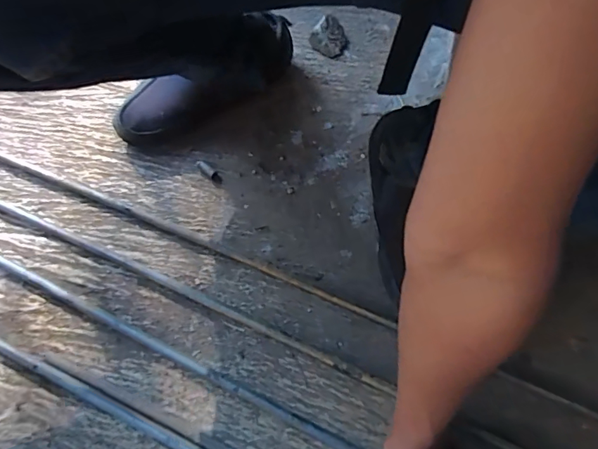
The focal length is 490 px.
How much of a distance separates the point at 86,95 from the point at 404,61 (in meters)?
0.505

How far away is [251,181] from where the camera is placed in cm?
62.9

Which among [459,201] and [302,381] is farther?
[302,381]

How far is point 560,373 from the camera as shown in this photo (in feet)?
1.641

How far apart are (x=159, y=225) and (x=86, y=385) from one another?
19.0 centimetres

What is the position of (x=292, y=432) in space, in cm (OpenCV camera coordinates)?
(-0.6, 20.2, 48.4)

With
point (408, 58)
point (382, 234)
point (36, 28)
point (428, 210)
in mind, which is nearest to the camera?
point (428, 210)

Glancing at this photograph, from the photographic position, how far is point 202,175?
631mm

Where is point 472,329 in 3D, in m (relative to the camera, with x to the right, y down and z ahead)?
(0.099, 0.060, 0.279)

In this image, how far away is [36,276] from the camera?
0.560 m

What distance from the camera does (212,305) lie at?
0.543 metres

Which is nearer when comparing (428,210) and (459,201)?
(459,201)

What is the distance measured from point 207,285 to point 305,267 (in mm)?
113

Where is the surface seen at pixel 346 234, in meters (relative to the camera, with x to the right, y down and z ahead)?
(0.057, 0.013, 0.593)

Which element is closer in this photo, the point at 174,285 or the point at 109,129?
the point at 174,285

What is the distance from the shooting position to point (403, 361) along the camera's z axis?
36.3 cm

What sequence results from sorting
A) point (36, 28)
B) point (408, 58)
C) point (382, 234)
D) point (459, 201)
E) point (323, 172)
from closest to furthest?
point (459, 201), point (36, 28), point (408, 58), point (382, 234), point (323, 172)

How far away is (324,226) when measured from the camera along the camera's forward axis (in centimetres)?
59.8

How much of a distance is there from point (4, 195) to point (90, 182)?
0.100 meters

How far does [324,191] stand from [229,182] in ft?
0.396

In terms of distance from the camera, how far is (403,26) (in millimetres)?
358

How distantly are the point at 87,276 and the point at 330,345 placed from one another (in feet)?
0.929

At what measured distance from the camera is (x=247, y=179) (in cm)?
63.0
